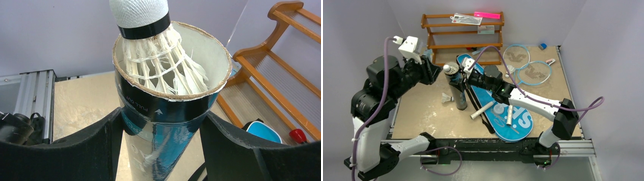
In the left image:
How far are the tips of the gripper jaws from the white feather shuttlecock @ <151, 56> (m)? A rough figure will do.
0.08 meters

